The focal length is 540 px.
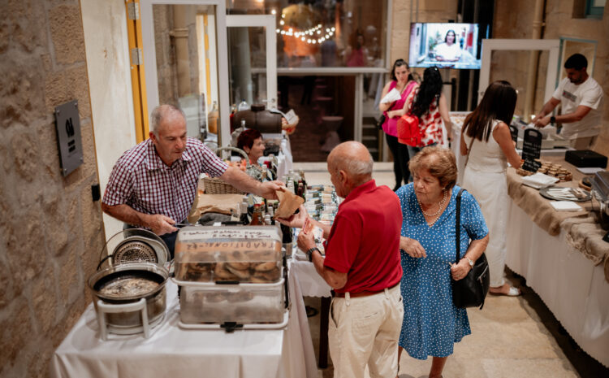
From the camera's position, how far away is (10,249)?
1.80 meters

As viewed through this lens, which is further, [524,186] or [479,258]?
[524,186]

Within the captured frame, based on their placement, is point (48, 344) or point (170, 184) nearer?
point (48, 344)

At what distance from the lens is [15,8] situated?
1804 mm

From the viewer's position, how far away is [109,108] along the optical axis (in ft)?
16.0

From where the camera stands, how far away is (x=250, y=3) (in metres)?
8.58

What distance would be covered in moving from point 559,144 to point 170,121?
162 inches

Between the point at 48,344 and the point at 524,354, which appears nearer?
the point at 48,344

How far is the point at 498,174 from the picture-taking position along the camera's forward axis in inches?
156

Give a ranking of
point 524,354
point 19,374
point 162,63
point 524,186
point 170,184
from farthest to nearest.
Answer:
point 162,63, point 524,186, point 524,354, point 170,184, point 19,374

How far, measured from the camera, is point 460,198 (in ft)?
8.78

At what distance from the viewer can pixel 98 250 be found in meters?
2.54

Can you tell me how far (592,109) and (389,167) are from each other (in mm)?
3209

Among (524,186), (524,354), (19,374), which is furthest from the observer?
(524,186)

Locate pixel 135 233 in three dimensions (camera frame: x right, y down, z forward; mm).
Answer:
(-784, 207, 2482)

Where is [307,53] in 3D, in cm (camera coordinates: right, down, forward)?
(5, -225, 890)

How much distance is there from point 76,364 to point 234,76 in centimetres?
691

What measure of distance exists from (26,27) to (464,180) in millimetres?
3208

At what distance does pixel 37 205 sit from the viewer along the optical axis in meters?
1.96

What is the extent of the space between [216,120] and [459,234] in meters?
3.00

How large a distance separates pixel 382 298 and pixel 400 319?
0.20 metres

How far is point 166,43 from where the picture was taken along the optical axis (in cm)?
518

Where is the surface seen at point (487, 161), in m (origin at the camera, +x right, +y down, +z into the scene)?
(1.35, -0.20, 3.94)
